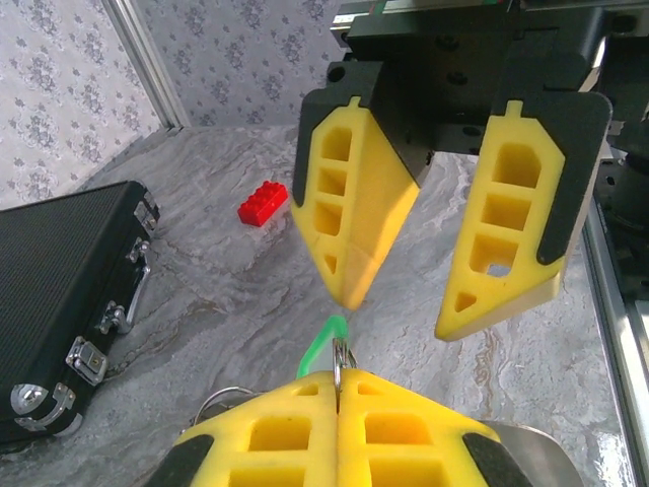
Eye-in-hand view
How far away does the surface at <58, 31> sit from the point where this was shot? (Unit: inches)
24.7 inches from the camera.
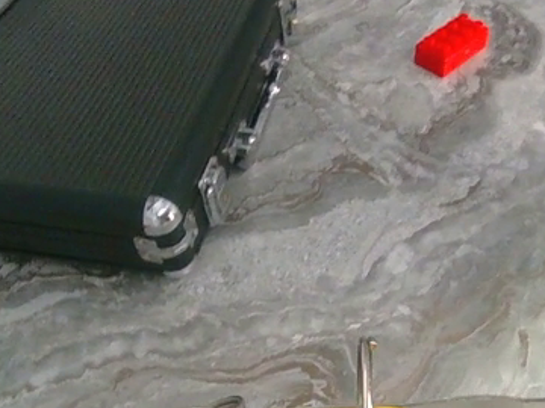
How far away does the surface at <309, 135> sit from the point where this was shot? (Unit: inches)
17.8 inches from the camera.
